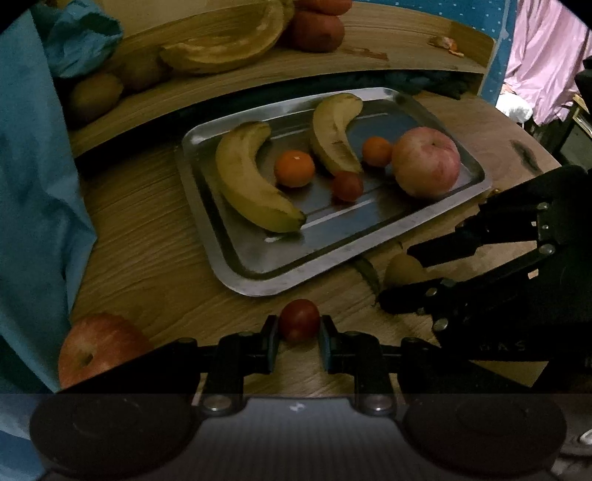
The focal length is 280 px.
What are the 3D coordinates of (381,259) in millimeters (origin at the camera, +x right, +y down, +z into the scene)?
(63, 1, 197)

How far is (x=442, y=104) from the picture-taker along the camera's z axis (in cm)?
34.2

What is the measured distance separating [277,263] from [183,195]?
11.2 cm

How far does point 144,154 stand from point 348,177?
0.228 meters

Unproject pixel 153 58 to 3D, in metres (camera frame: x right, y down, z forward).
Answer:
(-0.148, -0.204, 0.195)

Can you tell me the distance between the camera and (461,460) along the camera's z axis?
34 millimetres

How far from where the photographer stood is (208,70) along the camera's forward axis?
0.220 metres

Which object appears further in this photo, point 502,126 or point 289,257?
point 502,126

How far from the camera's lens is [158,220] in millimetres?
213

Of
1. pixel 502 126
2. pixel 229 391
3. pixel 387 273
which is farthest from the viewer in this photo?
pixel 502 126

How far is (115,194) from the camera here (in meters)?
0.230

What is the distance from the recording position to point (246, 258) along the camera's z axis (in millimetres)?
193

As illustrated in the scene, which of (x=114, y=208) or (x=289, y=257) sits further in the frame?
(x=114, y=208)

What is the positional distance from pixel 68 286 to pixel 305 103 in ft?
1.006

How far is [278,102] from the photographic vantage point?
0.269 m

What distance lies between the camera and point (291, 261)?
194mm

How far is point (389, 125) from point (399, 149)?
0.104 meters

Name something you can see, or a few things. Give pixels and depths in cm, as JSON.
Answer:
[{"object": "wooden table", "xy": [147, 236], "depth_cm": 20.3}, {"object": "steel tray", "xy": [236, 255], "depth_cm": 19.4}, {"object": "small red tomato", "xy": [299, 320], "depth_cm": 14.8}, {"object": "large apple", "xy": [425, 160], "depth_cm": 18.7}]
